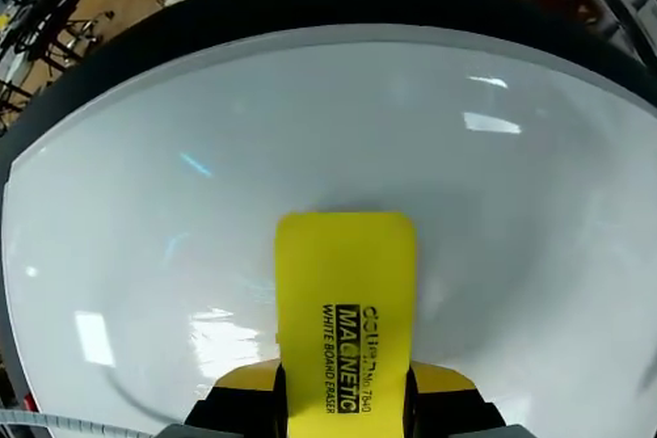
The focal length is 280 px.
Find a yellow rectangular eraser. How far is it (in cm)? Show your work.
Pixel: (345, 265)
Opposite edges: (278, 338), (411, 338)
Size in pixels = 411 - 278 = 133 px
Physical size ≈ 4.4 cm
Distance = focal length * physical size / size in pixels = 280 * 4.4 / 133 = 9.3 cm
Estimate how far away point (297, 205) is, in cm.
12.1
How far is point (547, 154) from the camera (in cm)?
12.0
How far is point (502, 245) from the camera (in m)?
0.120
